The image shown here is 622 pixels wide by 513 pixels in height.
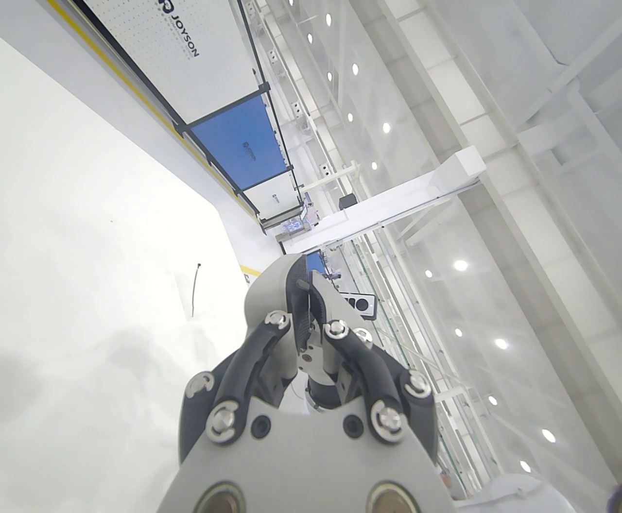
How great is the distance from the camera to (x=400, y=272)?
15.748ft

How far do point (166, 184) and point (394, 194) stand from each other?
2764 millimetres

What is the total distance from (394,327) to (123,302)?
5.497 metres

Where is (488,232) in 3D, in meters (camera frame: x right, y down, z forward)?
(2.185, -0.450, 2.639)

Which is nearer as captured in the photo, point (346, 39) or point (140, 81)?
point (140, 81)

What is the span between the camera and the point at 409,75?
9.153 ft

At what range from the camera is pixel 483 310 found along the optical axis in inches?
124.10

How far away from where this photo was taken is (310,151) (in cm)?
493.9

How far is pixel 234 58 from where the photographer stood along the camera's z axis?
5.476 feet

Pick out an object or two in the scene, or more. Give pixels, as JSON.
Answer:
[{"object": "strand", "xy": [309, 312]}]

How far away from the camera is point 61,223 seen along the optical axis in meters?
0.246

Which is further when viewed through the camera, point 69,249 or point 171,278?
point 171,278

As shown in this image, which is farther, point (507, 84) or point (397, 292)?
point (397, 292)

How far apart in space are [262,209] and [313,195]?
1.655 metres

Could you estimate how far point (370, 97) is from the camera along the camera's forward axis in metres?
3.603

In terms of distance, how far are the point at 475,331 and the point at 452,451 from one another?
2757 millimetres

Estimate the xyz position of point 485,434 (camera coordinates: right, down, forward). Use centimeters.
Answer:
(324.7, 295.0, 386.3)

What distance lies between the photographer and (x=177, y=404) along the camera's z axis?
1.018 feet
